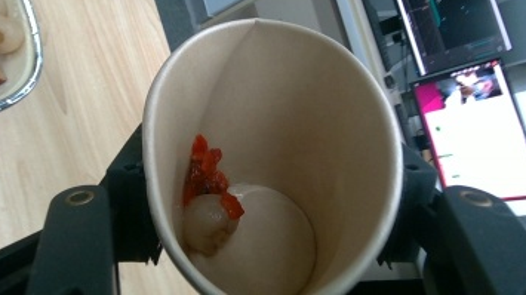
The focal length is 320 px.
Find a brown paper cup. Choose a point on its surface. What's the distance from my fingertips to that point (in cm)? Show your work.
Where the fingertips would meet: pixel (253, 135), depth ≈ 11.2 cm
Brown paper cup: pixel (263, 86), depth ≈ 11.5 cm
Forward = object depth − fingertip depth = 11.5 − 11.2 = 0.3 cm
Right of the fingertips ≈ 0.3 cm
Down from the fingertips ≈ -1.7 cm
Total distance = √(forward² + right² + down²) = √(0.3² + 0.3² + (-1.7)²) = 1.8 cm
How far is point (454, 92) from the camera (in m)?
1.436
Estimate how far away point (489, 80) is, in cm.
135.9
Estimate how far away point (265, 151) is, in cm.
13.6
